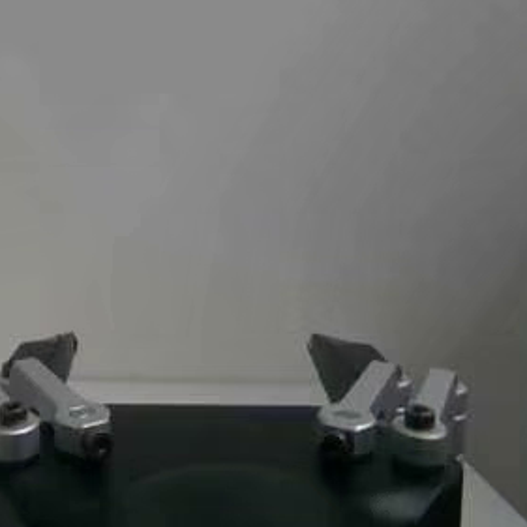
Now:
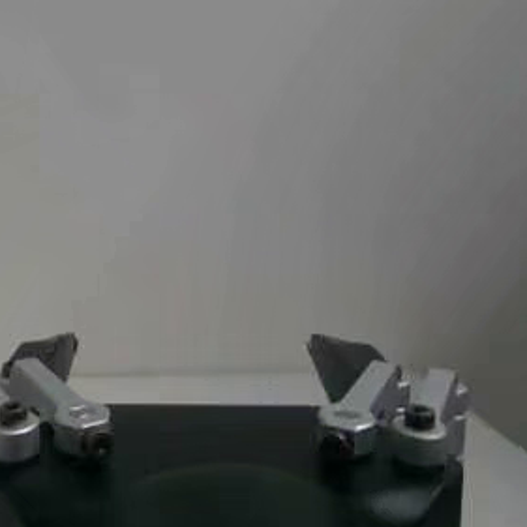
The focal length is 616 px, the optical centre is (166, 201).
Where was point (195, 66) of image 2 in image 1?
[185, 84]
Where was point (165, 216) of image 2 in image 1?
[155, 227]
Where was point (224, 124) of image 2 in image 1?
[211, 140]
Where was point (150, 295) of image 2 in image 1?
[139, 301]
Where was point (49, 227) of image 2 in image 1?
[45, 235]
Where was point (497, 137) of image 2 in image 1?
[478, 156]
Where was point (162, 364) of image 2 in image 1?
[149, 367]
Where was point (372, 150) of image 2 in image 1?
[354, 167]
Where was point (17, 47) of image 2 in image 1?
[17, 65]
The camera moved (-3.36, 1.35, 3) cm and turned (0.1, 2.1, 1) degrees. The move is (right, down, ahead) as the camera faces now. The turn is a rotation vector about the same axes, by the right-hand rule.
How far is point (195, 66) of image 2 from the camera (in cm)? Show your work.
Match in image 1: (185, 84)
Lens distortion: small
Without the rotation = (185, 84) rotated by (-0.1, -2.1, -1) degrees = (160, 85)
Shift in x = 160 − 195 = -35 px
Pixels from centre = 160 − 166 = -6 px
Depth = (focal length × move right − pixels from centre × move ahead) ÷ shift = (616 × (-3.36) − (-6) × 3) ÷ (-35) = (-2069.76 − (-18)) ÷ (-35) = -2051.76 ÷ (-35) = 58.6 cm
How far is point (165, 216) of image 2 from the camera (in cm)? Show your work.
Match in image 1: (155, 227)
Lens distortion: small
Without the rotation = (155, 227) rotated by (-0.1, -2.1, -1) degrees = (133, 228)
Shift in x = 133 − 165 = -32 px
Pixels from centre = 133 − 166 = -33 px
Depth = (focal length × move right − pixels from centre × move ahead) ÷ shift = (616 × (-3.36) − (-33) × 3) ÷ (-32) = (-2069.76 − (-99)) ÷ (-32) = -1970.76 ÷ (-32) = 61.6 cm
